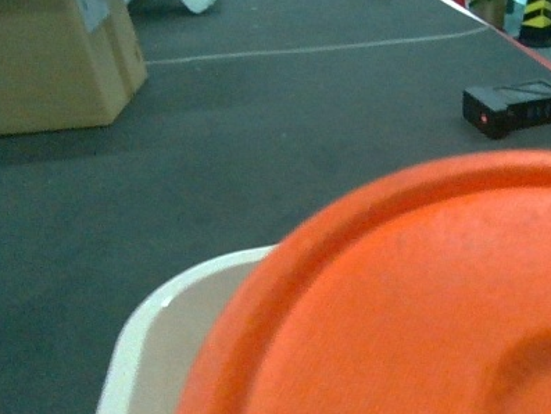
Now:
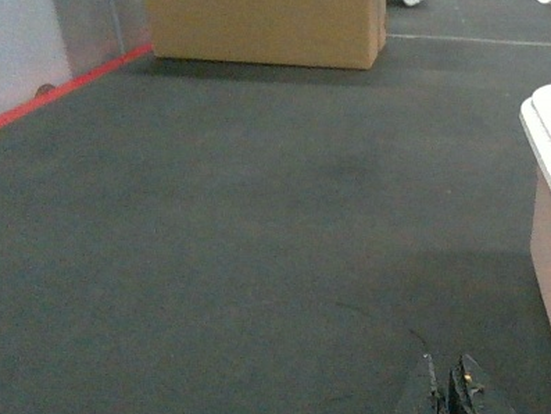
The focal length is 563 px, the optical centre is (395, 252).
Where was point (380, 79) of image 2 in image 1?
[123, 139]
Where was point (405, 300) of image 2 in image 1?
out of view
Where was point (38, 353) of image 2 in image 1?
out of view
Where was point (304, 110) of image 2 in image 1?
out of view
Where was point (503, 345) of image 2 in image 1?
out of view
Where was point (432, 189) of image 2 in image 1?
hidden
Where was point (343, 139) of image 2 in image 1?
[30, 265]
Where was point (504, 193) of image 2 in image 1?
hidden
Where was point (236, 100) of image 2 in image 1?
out of view
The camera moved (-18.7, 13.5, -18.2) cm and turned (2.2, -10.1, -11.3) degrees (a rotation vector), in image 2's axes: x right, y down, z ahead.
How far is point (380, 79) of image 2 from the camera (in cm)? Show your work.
In image 1: (123, 139)
Lens distortion: small
Corrected for the turn = (123, 139) rotated by (-2.2, 10.1, 11.3) degrees = (261, 129)
Parallax in x = 261 - 380 = -119 px
Pixels from centre = 261 - 395 = -134 px
Depth = (focal length * move right - pixels from centre * move ahead) / parallax = (563 * (-18.7) - (-134) * (-18.2)) / (-119) = (-10528.1 - 2438.8) / (-119) = -12966.9 / (-119) = 109.0 cm
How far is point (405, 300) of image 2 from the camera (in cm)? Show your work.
In image 1: out of view, so can't triangulate
Estimated depth ~ 47.8 cm
